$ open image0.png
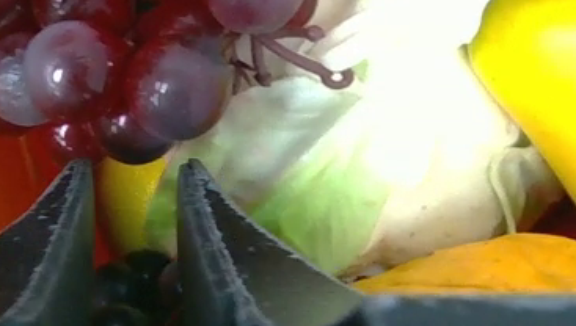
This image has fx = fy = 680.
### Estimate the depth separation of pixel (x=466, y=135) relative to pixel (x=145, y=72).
61 millimetres.

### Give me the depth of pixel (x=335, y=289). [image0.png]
83 millimetres.

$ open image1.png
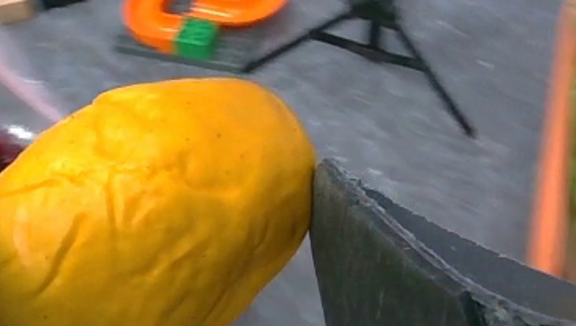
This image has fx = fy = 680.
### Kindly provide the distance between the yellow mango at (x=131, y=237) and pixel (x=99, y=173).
14 millimetres.

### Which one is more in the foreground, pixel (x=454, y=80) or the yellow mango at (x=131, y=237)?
The yellow mango at (x=131, y=237).

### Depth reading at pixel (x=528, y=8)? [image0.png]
166 millimetres.

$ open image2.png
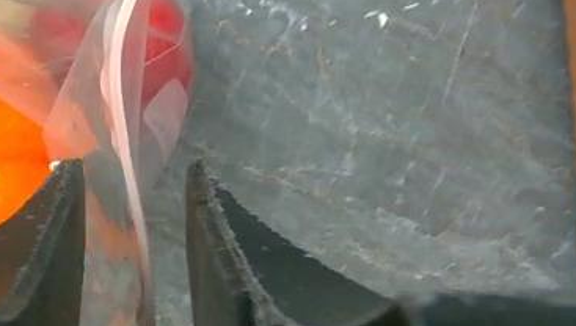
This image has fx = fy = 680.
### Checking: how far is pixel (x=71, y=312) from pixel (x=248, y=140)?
255 millimetres.

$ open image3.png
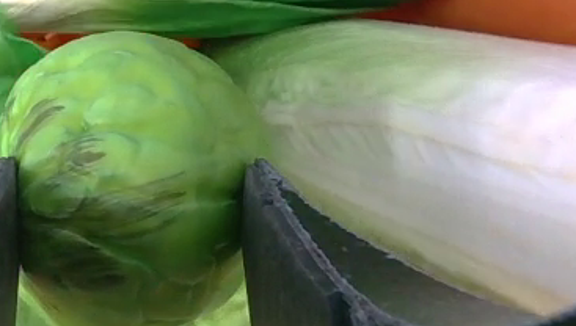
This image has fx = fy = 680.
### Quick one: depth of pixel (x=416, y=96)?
202 millimetres.

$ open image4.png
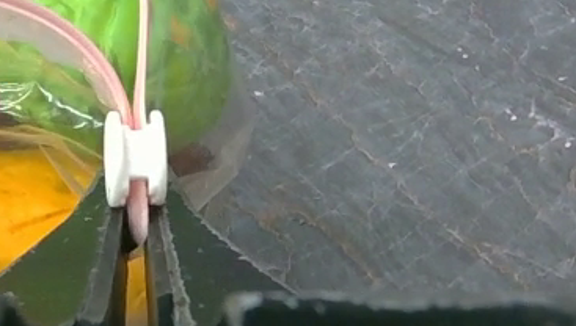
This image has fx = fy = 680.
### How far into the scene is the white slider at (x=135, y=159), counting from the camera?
108 millimetres.

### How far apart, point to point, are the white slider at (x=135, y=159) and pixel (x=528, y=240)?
288 millimetres.

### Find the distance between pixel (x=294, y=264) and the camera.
363 millimetres.

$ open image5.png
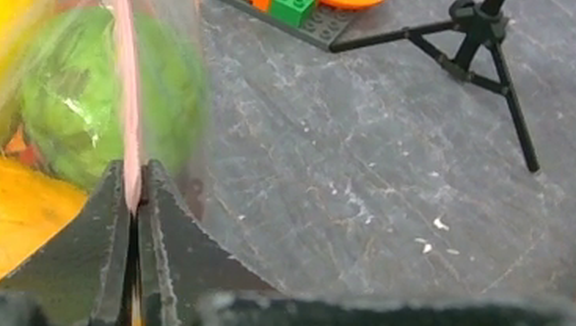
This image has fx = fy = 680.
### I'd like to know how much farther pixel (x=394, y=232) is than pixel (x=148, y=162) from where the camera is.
369 millimetres.

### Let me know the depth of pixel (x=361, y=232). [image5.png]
499 millimetres.

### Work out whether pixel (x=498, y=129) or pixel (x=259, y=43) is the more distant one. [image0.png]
Pixel (x=498, y=129).

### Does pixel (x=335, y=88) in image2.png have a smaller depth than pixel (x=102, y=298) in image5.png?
No.

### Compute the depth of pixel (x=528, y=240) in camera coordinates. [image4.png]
359 millimetres.

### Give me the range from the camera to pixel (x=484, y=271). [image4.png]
350 millimetres.

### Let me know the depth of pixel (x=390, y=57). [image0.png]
167 millimetres.

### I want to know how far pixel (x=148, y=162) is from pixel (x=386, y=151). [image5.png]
429 millimetres.

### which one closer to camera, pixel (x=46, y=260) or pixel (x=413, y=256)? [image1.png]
Pixel (x=413, y=256).

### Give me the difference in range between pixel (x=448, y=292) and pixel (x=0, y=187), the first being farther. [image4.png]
169 millimetres.

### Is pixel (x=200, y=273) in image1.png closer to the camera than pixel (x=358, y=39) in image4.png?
Yes.

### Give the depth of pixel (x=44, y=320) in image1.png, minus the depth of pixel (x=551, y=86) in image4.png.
-307 millimetres.

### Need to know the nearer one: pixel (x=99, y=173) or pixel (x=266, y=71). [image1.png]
Pixel (x=99, y=173).

